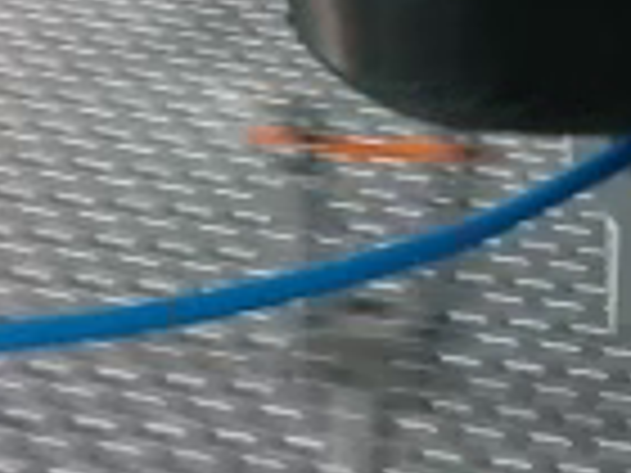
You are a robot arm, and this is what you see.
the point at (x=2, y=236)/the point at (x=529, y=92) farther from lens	the point at (x=2, y=236)
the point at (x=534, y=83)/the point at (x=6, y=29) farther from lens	the point at (x=6, y=29)
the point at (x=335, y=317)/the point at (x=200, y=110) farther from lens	the point at (x=200, y=110)
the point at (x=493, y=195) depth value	0.492 m
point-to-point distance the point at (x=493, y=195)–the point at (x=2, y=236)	0.166 m
